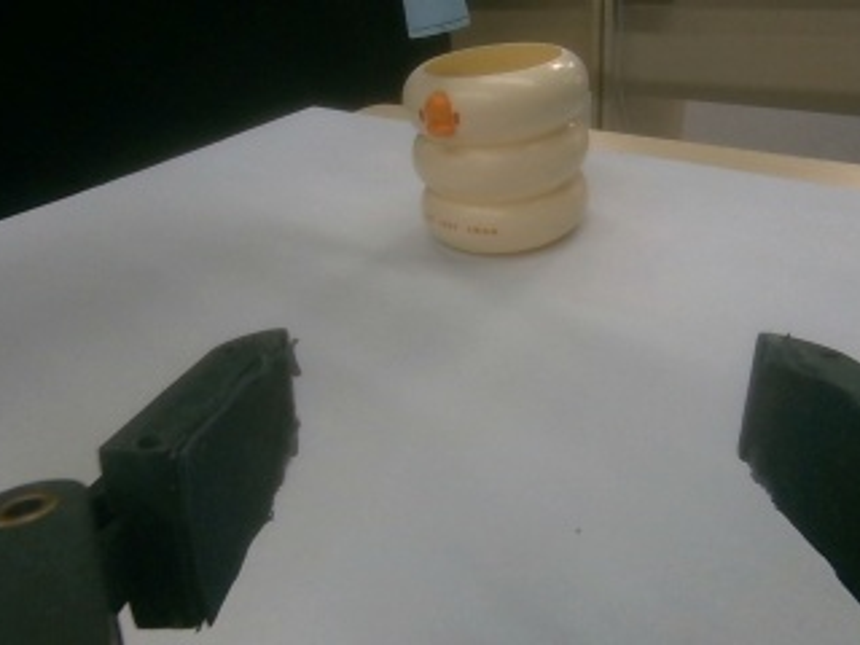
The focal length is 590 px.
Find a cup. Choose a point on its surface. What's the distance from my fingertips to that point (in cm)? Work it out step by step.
Where the fingertips would meet: at (510, 356), depth ≈ 11.2 cm
Cup: at (501, 149), depth ≈ 30.4 cm
Ahead = object depth - fingertip depth = 30.4 - 11.2 = 19.2 cm
Right of the fingertips ≈ 1.1 cm
Down from the fingertips ≈ -9.7 cm
Distance = sqrt(ahead^2 + right^2 + down^2) = sqrt(19.2^2 + 1.1^2 + (-9.7)^2) = 21.5 cm
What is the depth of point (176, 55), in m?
0.747
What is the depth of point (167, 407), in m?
0.072
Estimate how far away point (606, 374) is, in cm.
24.9
